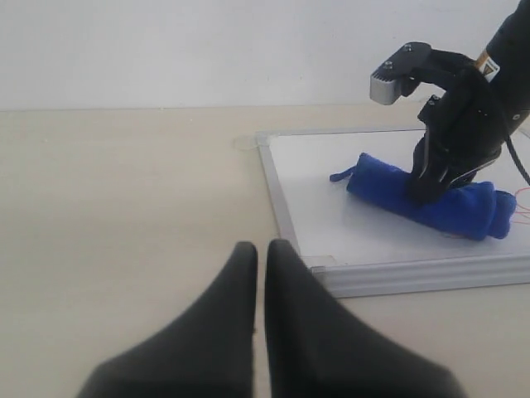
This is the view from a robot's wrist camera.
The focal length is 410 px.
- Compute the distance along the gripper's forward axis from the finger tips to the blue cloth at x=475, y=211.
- approximately 25.6 cm
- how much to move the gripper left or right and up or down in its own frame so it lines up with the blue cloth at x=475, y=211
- 20.0 cm to the right; 9.3 cm down
